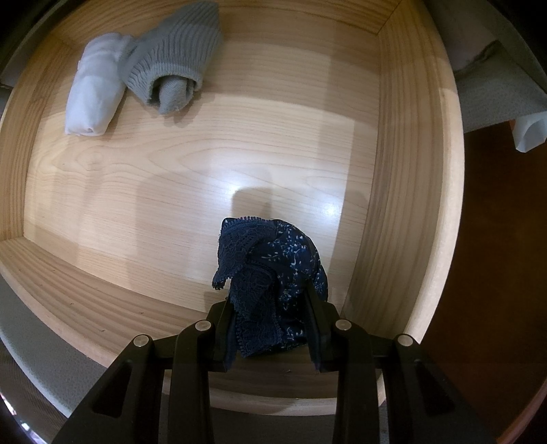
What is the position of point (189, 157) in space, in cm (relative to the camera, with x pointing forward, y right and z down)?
(16.2, -7.0, -6.2)

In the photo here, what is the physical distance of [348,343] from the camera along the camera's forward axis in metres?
0.06

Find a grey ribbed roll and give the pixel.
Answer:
[174, 72]

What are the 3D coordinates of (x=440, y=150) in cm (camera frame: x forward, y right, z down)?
(7.4, 8.3, -4.0)

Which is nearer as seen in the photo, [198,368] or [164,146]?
[198,368]

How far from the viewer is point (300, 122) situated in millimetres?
161

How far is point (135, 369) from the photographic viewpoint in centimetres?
4.7

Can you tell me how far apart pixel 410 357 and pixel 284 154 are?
0.523 ft

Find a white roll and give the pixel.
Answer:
[92,102]

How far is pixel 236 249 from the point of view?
0.09 metres

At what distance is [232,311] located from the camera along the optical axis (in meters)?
0.09

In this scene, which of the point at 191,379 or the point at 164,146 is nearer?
the point at 191,379

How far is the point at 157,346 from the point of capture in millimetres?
64

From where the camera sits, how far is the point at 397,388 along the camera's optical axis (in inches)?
1.84

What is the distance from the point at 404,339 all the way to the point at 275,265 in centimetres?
6.6

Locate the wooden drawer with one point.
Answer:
[414,205]

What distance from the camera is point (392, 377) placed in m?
0.05

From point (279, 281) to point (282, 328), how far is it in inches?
0.96

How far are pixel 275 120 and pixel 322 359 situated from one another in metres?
0.17

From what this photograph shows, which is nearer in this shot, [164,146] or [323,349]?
[323,349]
